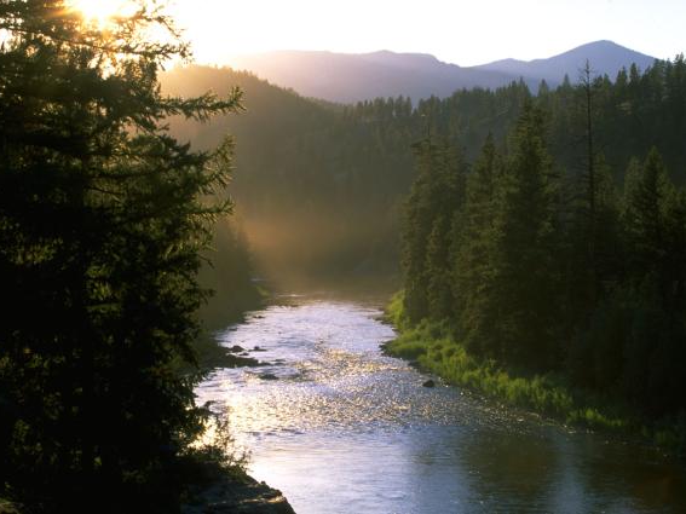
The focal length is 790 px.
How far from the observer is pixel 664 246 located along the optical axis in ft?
152

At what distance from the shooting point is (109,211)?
11577 millimetres

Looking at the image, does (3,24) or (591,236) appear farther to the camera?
(591,236)

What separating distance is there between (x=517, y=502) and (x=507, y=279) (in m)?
22.2

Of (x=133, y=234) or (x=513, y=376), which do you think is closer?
(x=133, y=234)

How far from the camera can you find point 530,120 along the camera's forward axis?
5044 centimetres

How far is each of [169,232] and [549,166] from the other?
1533 inches

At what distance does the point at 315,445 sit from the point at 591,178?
73.0ft

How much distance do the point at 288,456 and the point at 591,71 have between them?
28.8m

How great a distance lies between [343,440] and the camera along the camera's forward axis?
3441 cm

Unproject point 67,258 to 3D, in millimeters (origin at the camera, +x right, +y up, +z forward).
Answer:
(-3848, -17, 11044)

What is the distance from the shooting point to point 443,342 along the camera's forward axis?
57.8 m

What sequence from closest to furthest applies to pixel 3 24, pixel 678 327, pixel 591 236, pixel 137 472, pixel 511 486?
pixel 3 24, pixel 137 472, pixel 511 486, pixel 678 327, pixel 591 236

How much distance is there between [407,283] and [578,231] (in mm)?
32528

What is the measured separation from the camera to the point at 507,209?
158ft

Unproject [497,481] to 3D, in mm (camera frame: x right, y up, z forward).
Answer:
(5720, -8311, 29021)

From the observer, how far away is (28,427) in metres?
14.4

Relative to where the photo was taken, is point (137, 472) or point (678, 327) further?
point (678, 327)

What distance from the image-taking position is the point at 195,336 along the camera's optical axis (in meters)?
16.2

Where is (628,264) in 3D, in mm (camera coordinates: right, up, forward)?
(17024, -434, 46750)

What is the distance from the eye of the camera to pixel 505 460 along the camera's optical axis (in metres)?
31.7

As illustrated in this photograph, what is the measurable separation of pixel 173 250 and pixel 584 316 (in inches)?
1370

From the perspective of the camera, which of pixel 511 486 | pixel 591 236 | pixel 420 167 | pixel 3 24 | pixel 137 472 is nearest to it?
pixel 3 24
